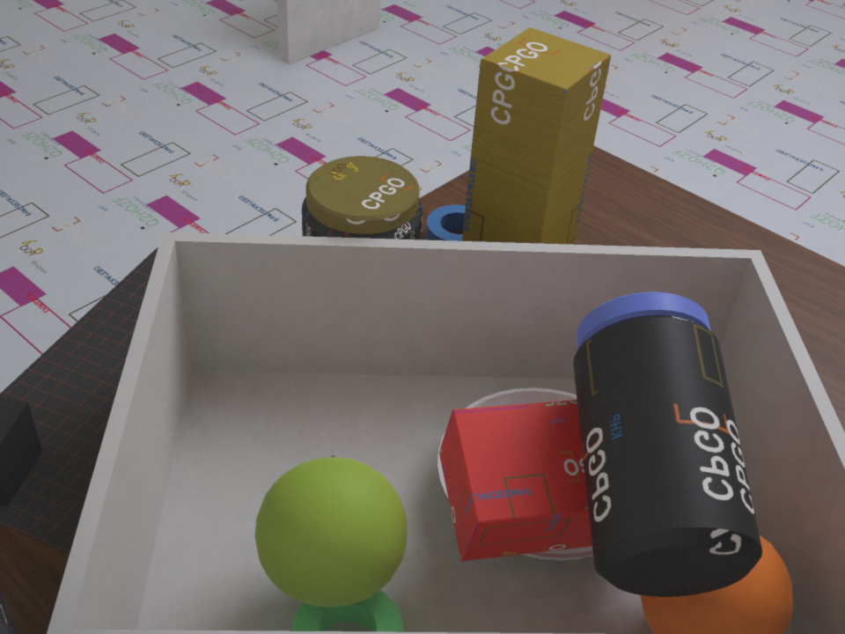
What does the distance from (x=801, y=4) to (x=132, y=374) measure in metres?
2.786

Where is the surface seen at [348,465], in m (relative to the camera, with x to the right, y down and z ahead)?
(-0.040, 0.080, 0.537)

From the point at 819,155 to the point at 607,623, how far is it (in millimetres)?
1902

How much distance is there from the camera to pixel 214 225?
1.905m

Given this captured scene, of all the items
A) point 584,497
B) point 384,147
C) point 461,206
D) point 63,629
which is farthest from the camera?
point 384,147

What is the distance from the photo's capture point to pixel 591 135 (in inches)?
29.41

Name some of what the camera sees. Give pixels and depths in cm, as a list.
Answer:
- box [533, 139]: 70.4 cm

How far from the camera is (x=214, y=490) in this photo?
64.1 cm

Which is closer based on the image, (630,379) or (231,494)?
(630,379)

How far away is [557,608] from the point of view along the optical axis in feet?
1.935

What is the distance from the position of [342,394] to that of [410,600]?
174 mm

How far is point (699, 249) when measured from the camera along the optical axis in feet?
2.200

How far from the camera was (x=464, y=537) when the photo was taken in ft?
1.787

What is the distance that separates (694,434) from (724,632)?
0.398ft

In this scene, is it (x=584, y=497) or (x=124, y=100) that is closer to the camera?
(x=584, y=497)

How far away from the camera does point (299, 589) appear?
20.50 inches

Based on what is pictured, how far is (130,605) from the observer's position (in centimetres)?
54.8

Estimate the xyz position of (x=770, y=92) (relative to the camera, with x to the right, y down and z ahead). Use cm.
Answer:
(85.5, -55.0, 244.3)
